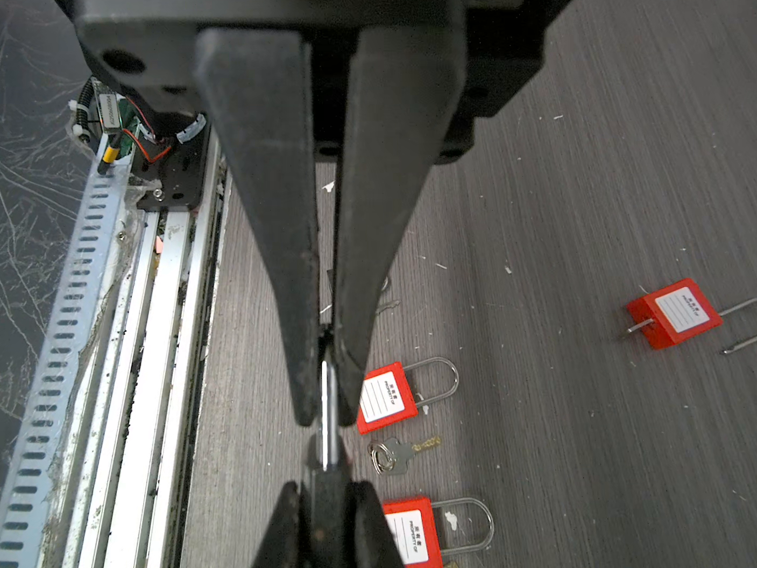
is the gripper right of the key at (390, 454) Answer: No
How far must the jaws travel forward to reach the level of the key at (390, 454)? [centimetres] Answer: Something like 12.9 cm.
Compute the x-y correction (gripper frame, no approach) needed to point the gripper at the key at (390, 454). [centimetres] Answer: Move the gripper 5.0 cm to the right and 13.6 cm down.
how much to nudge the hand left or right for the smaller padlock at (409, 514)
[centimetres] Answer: Something like 5.7 cm to the right.
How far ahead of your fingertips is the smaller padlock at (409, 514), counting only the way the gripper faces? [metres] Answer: That'd be 0.091 m.
